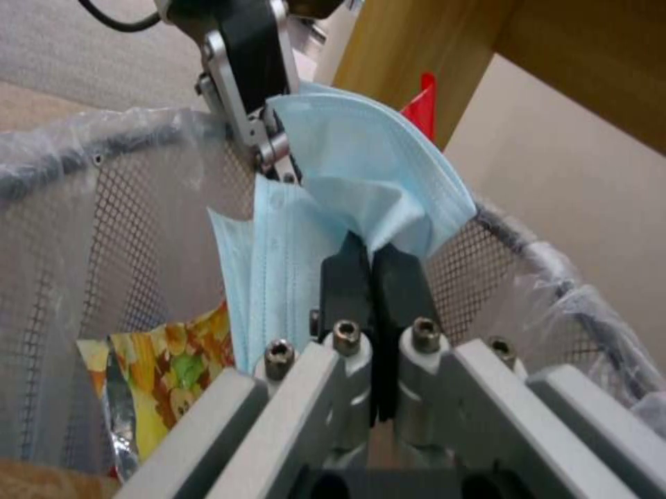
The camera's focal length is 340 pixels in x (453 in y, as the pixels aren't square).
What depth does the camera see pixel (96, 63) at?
About 102.7 cm from the camera.
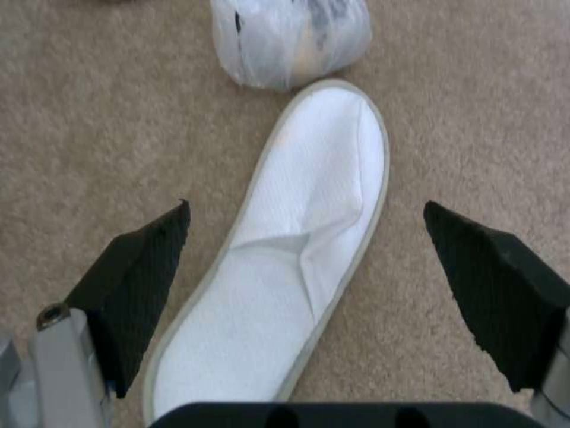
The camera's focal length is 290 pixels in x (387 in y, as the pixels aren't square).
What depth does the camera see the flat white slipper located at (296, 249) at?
About 22.2 cm from the camera.
